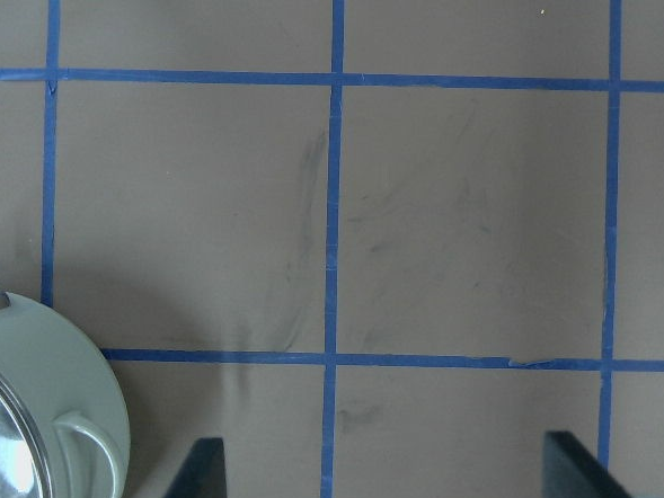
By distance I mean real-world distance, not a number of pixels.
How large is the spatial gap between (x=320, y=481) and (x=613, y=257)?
0.315 meters

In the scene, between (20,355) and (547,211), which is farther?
(547,211)

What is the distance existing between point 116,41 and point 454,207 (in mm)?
319

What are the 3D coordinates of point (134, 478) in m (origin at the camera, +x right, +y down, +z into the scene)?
(-0.170, 0.198, 0.452)

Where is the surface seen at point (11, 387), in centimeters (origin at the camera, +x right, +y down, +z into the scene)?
(-19.3, 8.3, 31.8)

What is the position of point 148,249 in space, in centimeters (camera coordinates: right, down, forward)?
(-15.6, 0.0, 44.7)

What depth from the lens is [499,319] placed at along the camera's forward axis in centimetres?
44.0

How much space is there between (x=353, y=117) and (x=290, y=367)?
220 mm

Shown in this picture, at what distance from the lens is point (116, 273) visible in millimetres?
449

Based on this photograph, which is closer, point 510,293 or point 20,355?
point 20,355

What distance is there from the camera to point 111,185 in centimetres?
44.7

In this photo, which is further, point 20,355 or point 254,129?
point 254,129

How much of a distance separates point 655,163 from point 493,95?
0.150 metres

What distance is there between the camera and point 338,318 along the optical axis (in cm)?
44.4

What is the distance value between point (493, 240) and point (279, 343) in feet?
0.663

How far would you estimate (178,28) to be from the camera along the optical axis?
1.449 feet

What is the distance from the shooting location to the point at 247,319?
447mm

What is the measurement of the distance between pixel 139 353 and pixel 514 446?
13.04 inches

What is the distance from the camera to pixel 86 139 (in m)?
0.446

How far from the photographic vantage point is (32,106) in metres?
0.447

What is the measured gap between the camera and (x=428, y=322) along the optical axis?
0.442m
